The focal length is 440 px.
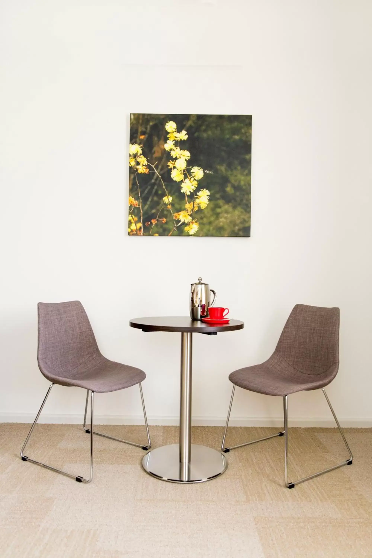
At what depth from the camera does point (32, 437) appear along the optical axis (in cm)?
278

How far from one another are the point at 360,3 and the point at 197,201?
1.76 meters

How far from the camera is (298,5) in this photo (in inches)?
120

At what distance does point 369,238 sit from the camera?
3.08m

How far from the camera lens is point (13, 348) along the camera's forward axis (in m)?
3.11

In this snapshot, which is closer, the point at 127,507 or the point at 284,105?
the point at 127,507

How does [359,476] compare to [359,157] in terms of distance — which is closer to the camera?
[359,476]

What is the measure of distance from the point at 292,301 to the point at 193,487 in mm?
1449

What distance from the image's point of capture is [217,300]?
10.0ft

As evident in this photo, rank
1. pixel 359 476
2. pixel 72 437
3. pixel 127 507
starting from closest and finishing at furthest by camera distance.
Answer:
pixel 127 507 < pixel 359 476 < pixel 72 437

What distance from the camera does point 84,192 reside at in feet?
10.1

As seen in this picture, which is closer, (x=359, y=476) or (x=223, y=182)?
(x=359, y=476)

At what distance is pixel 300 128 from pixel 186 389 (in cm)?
195

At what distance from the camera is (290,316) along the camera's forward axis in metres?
2.81

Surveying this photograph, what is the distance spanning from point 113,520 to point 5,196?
2.25 metres

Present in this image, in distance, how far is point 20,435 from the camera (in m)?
2.82

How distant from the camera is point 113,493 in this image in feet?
6.73

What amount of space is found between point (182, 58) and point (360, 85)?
125cm

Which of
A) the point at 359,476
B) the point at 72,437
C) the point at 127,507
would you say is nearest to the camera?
the point at 127,507

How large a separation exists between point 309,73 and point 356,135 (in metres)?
0.54

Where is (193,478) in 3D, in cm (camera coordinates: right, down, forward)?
(4, 100, 221)

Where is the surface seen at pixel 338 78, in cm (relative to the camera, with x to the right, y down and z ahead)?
(106, -139, 306)

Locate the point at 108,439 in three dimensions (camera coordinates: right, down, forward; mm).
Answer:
(-491, 1014, 2787)
